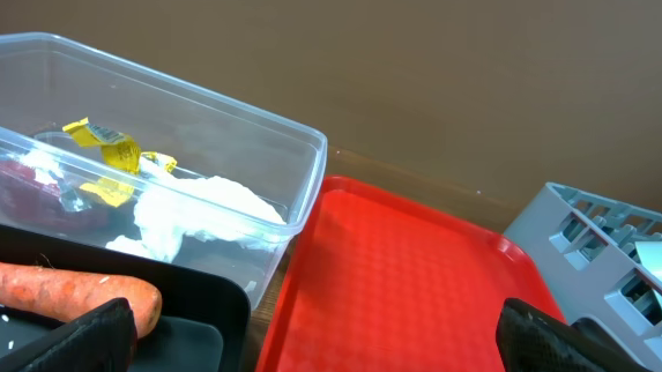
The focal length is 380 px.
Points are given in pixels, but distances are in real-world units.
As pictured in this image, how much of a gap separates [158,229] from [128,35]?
14.68 inches

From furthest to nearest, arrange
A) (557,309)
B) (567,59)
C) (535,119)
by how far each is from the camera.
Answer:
(535,119)
(567,59)
(557,309)

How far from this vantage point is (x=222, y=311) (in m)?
0.263

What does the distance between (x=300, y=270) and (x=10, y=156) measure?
23.9 centimetres

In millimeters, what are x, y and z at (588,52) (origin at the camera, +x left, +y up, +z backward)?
(-379, 196, -557)

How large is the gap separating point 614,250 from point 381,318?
0.271 metres

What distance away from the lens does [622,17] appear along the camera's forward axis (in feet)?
1.749

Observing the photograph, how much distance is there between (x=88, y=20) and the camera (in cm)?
51.1

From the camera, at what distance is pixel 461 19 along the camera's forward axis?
20.77 inches

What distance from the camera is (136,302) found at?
225 millimetres

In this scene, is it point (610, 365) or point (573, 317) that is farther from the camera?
point (573, 317)

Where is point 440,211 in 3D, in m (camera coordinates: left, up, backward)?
(-0.151, -0.036, -0.522)

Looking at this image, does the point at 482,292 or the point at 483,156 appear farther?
the point at 483,156

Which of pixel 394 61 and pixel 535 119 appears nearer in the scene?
pixel 394 61

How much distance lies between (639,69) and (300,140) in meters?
0.543

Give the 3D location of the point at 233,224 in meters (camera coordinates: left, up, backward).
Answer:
(0.064, -0.025, -0.245)

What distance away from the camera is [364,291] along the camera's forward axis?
14.09 inches

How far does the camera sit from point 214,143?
409 millimetres

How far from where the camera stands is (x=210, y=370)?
0.245m

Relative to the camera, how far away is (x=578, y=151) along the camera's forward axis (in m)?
0.640

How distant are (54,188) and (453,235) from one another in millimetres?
446

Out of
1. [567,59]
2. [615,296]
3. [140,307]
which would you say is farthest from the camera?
[567,59]

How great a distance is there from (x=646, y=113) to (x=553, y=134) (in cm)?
14.2
